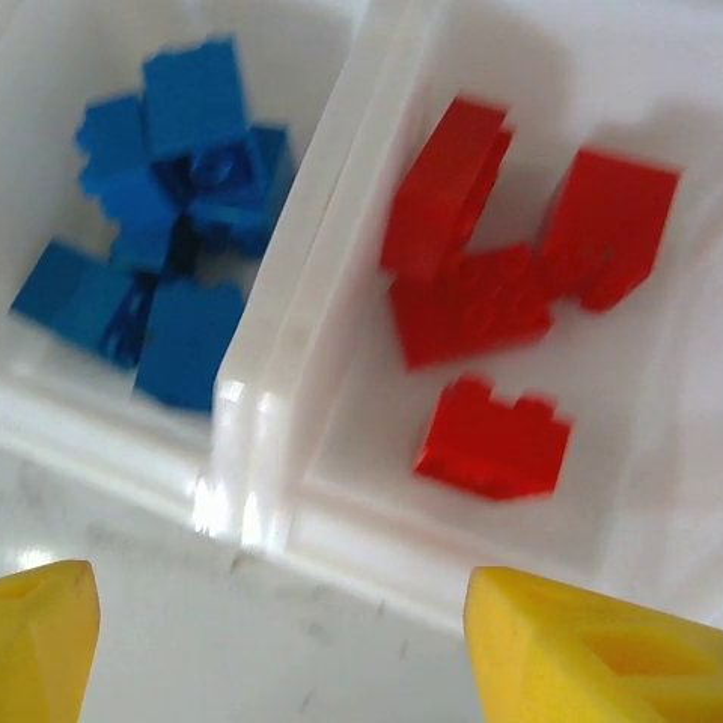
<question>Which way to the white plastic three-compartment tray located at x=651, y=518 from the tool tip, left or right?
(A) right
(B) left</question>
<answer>A</answer>
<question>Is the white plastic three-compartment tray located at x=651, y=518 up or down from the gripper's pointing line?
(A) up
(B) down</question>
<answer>B</answer>
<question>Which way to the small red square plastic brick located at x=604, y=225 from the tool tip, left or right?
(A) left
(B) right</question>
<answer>B</answer>
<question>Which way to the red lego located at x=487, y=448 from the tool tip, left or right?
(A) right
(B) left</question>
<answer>A</answer>
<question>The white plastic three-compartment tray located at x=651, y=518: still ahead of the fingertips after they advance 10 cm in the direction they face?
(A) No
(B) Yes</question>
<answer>A</answer>
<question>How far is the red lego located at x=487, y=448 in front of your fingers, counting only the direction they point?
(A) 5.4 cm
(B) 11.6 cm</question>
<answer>A</answer>
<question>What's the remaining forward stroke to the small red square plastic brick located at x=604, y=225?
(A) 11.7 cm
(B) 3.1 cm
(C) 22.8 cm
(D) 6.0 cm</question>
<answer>A</answer>
